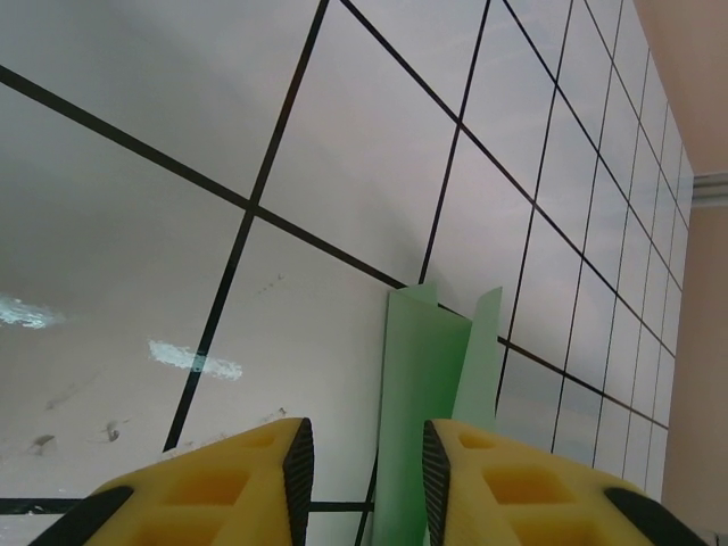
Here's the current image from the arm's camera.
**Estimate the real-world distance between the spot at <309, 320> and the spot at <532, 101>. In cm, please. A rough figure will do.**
Around 24 cm.

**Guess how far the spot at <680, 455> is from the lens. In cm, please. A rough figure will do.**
Around 63 cm.

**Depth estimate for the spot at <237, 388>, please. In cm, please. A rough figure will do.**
Around 16 cm.

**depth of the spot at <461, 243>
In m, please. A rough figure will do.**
Around 0.25 m.

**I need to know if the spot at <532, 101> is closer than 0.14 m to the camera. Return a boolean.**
False

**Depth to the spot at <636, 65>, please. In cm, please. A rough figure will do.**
Around 48 cm.

